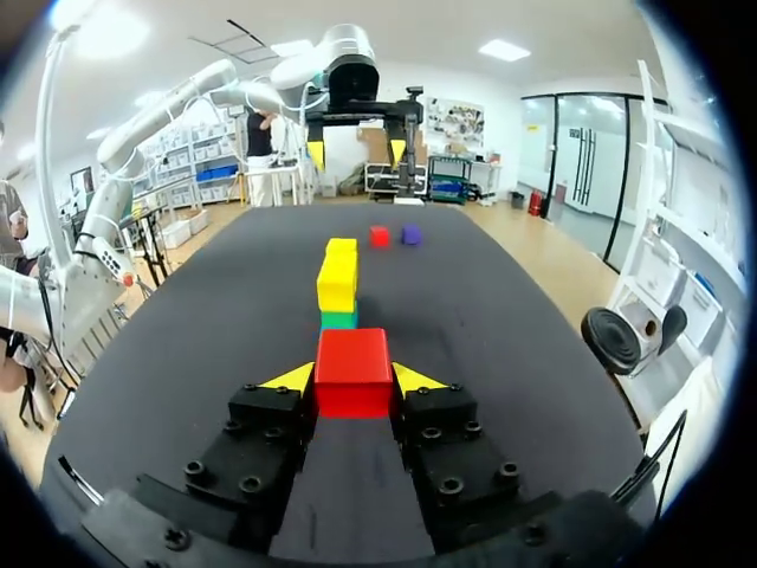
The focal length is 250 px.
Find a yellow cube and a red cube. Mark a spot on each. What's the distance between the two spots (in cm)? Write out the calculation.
Yellow cube: pixel (337, 277), depth ≈ 21.2 cm
Red cube: pixel (353, 366), depth ≈ 8.8 cm
Gap across the image ≈ 3.7 cm
Depth gap = 21.2 − 8.8 = 12.4 cm
Distance = √(gap across the image² + depth gap²) = √(3.7² + 12.4²) = 12.9 cm
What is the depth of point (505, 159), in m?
3.986
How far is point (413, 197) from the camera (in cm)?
277.7
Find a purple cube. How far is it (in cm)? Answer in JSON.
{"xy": [411, 231], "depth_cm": 47.9}
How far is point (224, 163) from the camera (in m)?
3.873
